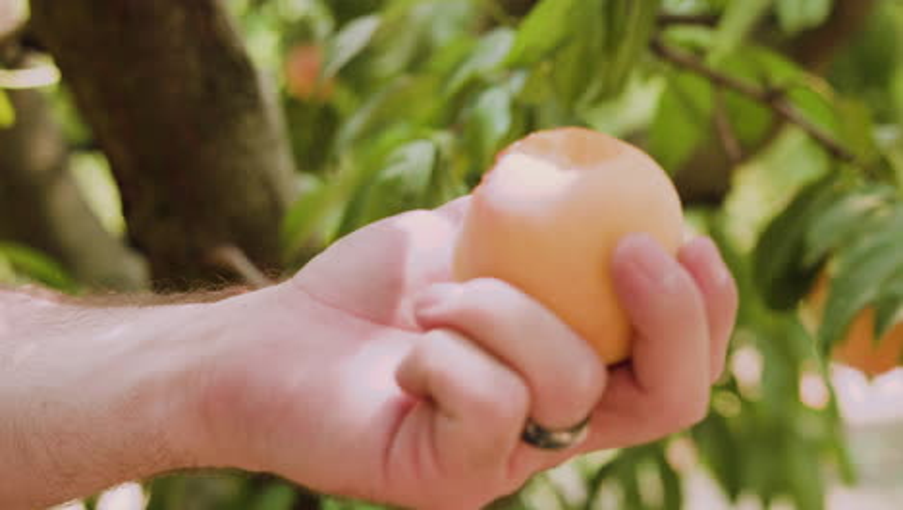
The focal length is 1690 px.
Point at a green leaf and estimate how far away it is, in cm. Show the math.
Pixel: (790, 248)
Endpoints: (768, 304), (822, 178)
Size in pixels = sqrt((822 - 768)^2 + (304 - 178)^2) = 137 px
Physical size ≈ 6.1 cm
Depth = focal length * physical size / size in pixels = 1690 * 6.1 / 137 = 75.2 cm
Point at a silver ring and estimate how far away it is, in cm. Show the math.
Pixel: (554, 437)
Endpoints: (521, 437), (587, 433)
Size in pixels = sqrt((587 - 521)^2 + (437 - 433)^2) = 66 px
Physical size ≈ 1.9 cm
Depth = focal length * physical size / size in pixels = 1690 * 1.9 / 66 = 48.7 cm
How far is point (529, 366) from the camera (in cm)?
48.0
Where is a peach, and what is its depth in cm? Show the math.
Pixel: (568, 226)
Endpoints: (458, 279), (656, 165)
Size in pixels = sqrt((656 - 458)^2 + (279 - 165)^2) = 228 px
Physical size ≈ 7.0 cm
Depth = focal length * physical size / size in pixels = 1690 * 7.0 / 228 = 51.9 cm
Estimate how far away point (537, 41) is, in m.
0.691
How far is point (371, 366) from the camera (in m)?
0.536
